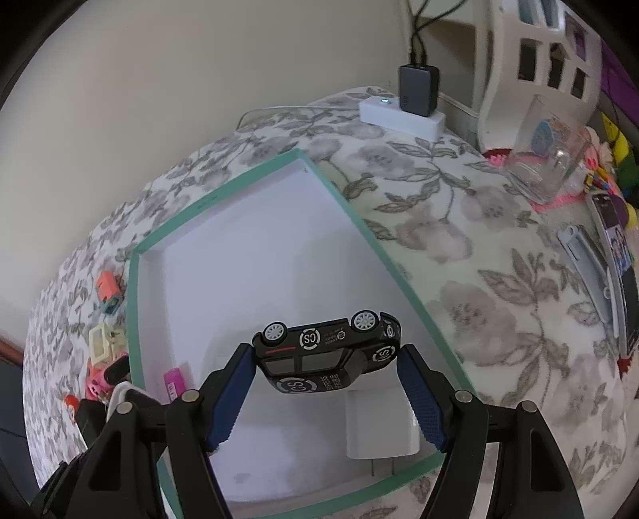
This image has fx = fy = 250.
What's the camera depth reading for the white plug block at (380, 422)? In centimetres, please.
11.4
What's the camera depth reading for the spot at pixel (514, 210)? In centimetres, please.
18.6
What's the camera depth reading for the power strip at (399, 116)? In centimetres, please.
25.1
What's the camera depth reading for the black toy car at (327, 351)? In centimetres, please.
10.2
